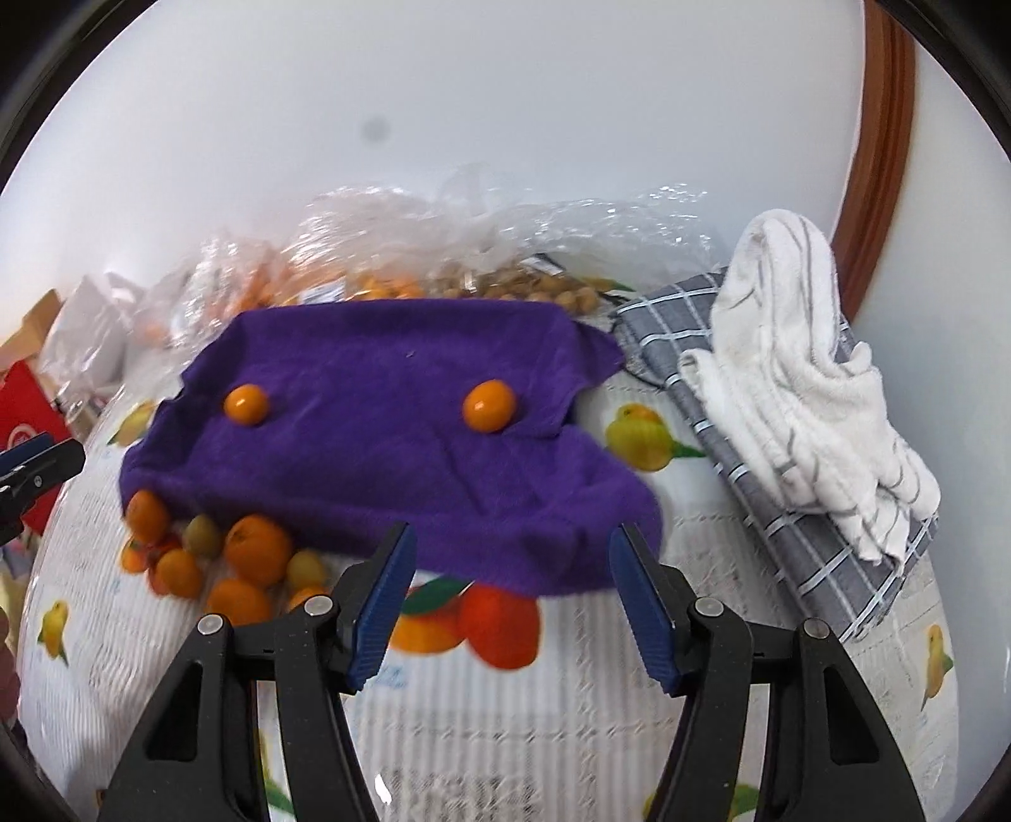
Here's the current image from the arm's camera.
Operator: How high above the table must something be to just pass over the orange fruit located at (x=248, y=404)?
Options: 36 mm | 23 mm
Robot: 36 mm
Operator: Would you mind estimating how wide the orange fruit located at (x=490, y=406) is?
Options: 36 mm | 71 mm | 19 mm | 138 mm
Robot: 36 mm
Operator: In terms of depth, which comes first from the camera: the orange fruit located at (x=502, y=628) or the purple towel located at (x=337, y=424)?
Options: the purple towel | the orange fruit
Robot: the orange fruit
